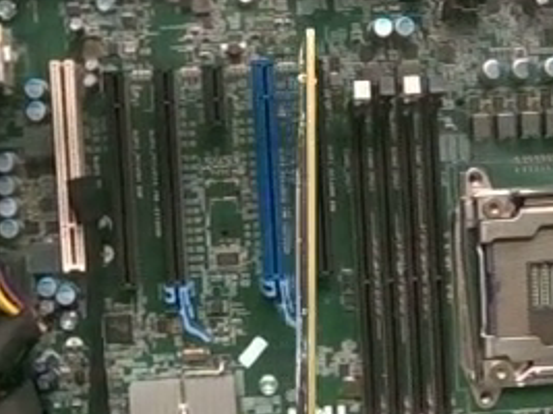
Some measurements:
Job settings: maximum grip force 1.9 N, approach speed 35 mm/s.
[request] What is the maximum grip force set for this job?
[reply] 1.9 N
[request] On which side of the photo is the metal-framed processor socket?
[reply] It is on the right side.
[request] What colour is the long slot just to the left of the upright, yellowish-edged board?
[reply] Blue
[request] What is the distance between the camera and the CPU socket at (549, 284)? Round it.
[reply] 0.35 metres.
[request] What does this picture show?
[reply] A green computer motherboard seen from above, with several expansion slots, a thin board seen edge-on, memory slots and part of a metal-framed processor socket.
